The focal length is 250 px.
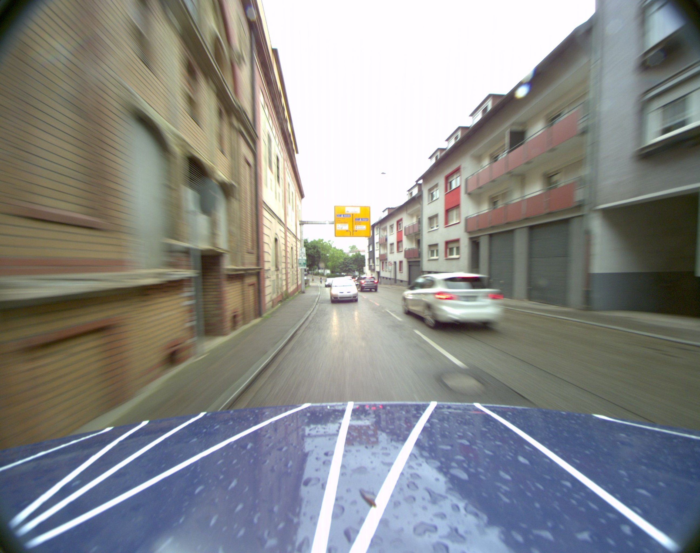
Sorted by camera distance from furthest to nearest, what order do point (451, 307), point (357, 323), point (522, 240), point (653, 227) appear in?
point (522, 240)
point (653, 227)
point (357, 323)
point (451, 307)

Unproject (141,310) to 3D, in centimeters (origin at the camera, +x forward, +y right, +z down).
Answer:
(326, -279, 42)

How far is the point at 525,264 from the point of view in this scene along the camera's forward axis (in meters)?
12.8

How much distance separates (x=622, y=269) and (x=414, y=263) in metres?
19.8

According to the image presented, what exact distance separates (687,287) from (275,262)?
17.5 meters

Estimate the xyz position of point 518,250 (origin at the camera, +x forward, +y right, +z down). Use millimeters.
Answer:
(13176, 8943, -1540)

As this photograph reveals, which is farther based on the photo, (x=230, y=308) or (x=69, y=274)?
(x=230, y=308)

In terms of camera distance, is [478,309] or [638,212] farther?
[638,212]

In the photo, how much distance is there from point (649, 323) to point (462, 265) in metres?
11.4

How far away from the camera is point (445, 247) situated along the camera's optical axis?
21349 millimetres

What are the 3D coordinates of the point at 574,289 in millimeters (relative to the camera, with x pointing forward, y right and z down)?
(10130, 9185, 431)

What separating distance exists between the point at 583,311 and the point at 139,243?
13.9m

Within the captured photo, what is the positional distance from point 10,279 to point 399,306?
1192 centimetres

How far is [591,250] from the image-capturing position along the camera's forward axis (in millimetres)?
9287

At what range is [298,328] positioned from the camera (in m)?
8.00

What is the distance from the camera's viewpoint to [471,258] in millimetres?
17898

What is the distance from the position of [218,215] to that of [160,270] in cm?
297

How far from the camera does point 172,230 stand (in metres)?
4.19

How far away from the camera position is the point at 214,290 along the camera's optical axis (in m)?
5.83

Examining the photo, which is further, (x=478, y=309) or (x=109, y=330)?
(x=478, y=309)

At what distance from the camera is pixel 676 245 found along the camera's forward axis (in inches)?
365

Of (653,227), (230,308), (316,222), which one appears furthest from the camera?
(316,222)

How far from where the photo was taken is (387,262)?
40639 mm
